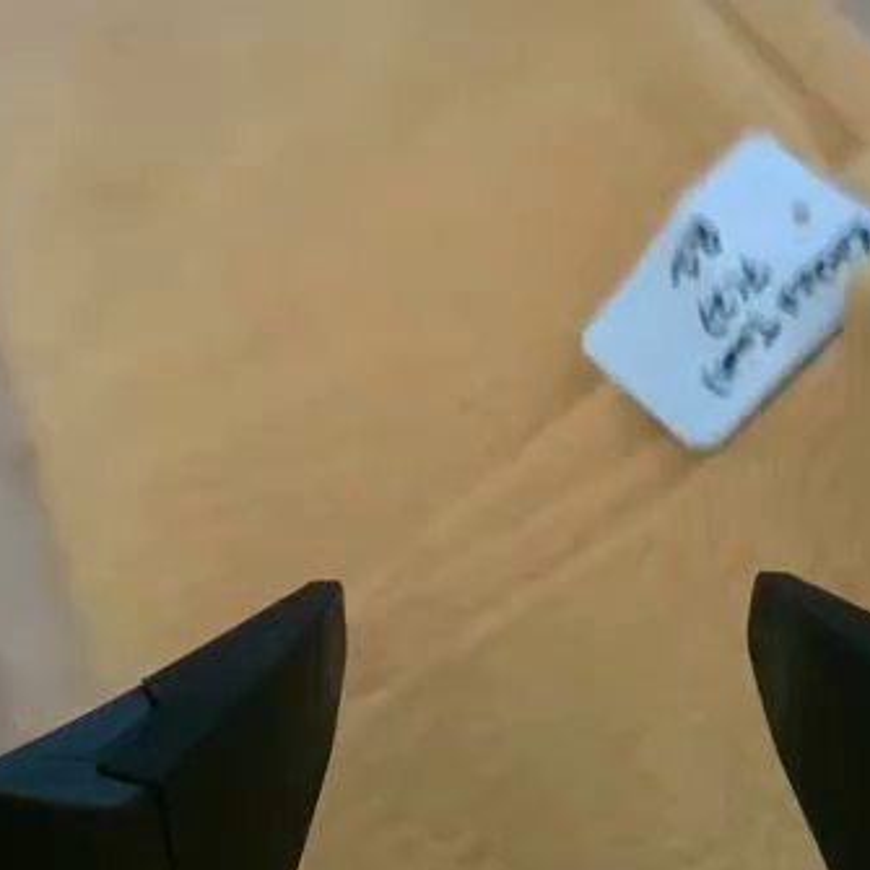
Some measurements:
### The gripper tips — how far from the small white paper tag @ (744, 292)? Report lengths in inches. Format: JSON
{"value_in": 3.0}

### The gripper tips — how far from the yellow towel @ (419, 442)? Report lengths in inches. Format: JSON
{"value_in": 3.0}

